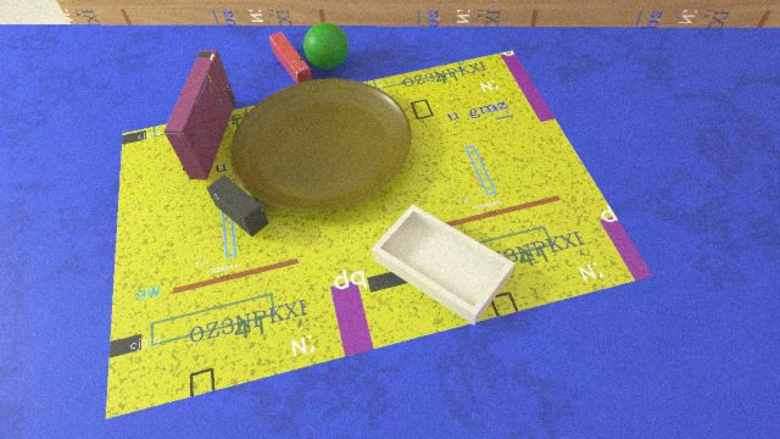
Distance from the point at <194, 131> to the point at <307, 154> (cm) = 10.4 centimetres
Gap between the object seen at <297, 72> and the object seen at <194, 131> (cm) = 6.5 centimetres
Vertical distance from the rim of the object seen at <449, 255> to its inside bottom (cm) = 1.1 centimetres
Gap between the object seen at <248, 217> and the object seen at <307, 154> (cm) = 0.6 centimetres
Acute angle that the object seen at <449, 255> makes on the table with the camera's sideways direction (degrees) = 38 degrees
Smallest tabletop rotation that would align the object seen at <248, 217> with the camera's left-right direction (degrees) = 43 degrees
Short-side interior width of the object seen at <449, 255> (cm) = 4.6 centimetres
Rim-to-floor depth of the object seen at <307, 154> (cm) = 1.2 centimetres
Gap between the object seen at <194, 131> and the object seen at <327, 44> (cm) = 8.6 centimetres
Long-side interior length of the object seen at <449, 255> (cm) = 9.0 centimetres
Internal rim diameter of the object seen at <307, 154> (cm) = 16.8 centimetres
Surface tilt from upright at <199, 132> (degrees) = 0 degrees
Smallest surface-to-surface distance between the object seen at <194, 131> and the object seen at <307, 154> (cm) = 1.8 centimetres
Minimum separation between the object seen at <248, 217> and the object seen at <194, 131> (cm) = 3.2 centimetres
